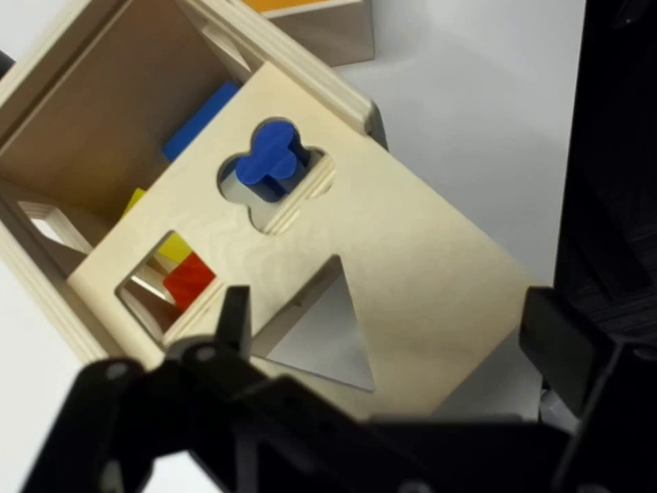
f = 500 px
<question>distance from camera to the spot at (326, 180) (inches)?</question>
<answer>Somewhere near 7.7 in.</answer>
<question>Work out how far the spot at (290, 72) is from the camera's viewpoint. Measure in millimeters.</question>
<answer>The depth is 189 mm.</answer>
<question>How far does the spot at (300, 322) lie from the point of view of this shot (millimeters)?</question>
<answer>Looks like 305 mm.</answer>
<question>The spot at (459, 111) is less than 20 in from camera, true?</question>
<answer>Yes</answer>
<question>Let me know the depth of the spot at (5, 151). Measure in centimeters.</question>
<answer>It's roughly 22.4 cm from the lens.</answer>
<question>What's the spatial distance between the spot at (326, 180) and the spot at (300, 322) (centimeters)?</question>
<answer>About 13.3 cm, straight-line.</answer>
